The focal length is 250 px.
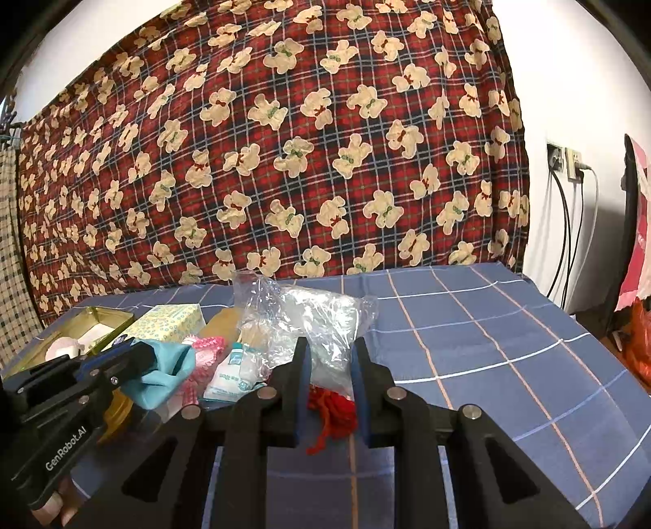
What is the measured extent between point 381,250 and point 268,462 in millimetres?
411

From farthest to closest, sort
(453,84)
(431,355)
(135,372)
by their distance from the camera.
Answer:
(453,84), (431,355), (135,372)

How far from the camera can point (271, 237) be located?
47.2 cm

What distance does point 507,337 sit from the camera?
24.4 centimetres

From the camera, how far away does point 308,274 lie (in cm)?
50.3

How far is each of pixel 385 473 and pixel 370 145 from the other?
0.464 metres

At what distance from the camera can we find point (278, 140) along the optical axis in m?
0.388

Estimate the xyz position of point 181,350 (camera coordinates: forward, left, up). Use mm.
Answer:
(143, 99, -47)

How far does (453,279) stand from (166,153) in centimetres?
60.3

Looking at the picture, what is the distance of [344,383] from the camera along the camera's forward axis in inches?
4.56

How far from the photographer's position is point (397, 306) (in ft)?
1.167

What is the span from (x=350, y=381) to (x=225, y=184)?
1.402 feet

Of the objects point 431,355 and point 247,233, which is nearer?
point 431,355

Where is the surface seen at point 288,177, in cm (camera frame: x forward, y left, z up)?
(42.1, 7.3, 18.6)

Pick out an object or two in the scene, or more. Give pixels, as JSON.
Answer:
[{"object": "crinkled clear plastic bag", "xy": [313, 322]}]

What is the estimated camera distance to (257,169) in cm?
40.9

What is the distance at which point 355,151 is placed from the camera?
0.408 metres

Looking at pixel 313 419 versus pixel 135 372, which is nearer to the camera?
pixel 135 372
